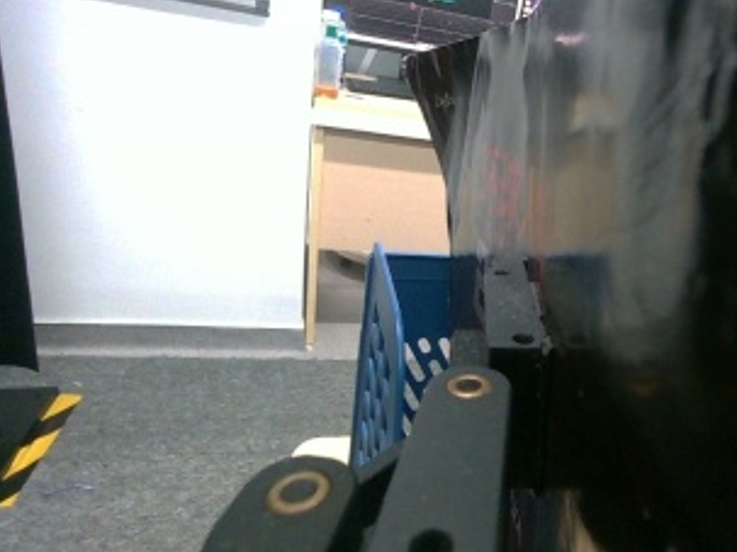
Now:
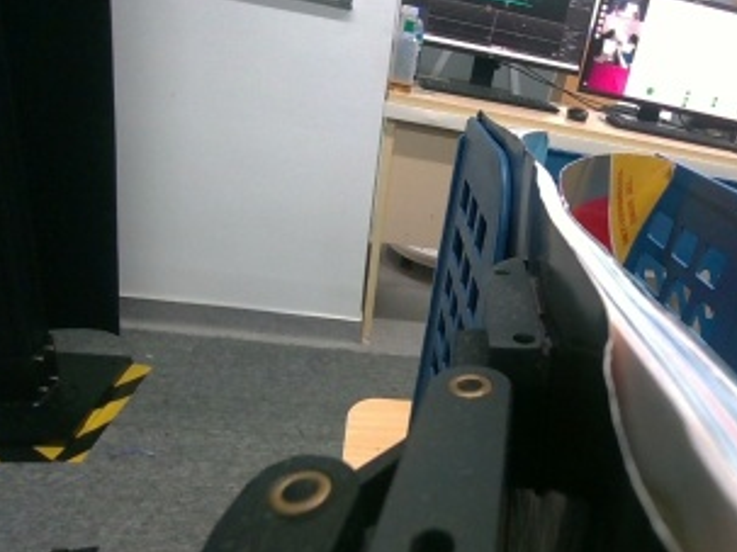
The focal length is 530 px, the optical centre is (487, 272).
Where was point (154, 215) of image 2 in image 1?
[70, 236]
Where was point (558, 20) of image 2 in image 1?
[483, 16]
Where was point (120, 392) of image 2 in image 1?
[48, 427]
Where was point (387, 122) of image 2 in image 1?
[316, 130]
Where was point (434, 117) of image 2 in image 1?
[363, 122]
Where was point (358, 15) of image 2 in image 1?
[277, 22]
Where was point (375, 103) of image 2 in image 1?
[302, 110]
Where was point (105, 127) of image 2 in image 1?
[6, 153]
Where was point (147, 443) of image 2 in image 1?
[84, 477]
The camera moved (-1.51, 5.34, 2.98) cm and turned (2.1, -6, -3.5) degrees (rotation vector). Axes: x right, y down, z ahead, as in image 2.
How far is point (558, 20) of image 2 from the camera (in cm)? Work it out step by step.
Same point in image 1: (483, 16)
Lens distortion: small
Without the rotation = (483, 16) rotated by (-2.1, 6, 3.5) degrees = (553, 40)
Parallax in y = 40 - 20 = 20 px
Pixels from centre = 40 - 272 = -232 px
Depth = (focal length · move down - pixels from centre · move ahead) / parallax = (530 · 5.34 - (-232) · 2.98) / 20 = (2830.2 - (-691.36)) / 20 = 3521.56 / 20 = 176.1 cm
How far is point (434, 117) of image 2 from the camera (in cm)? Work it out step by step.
Same point in image 1: (363, 122)
Lens distortion: small
Without the rotation = (363, 122) rotated by (-2.1, 6, 3.5) degrees = (430, 140)
Parallax in y = 140 - 117 = 23 px
Pixels from centre = 140 - 272 = -132 px
Depth = (focal length · move down - pixels from centre · move ahead) / parallax = (530 · 5.34 - (-132) · 2.98) / 23 = (2830.2 - (-393.36)) / 23 = 3223.56 / 23 = 140.2 cm
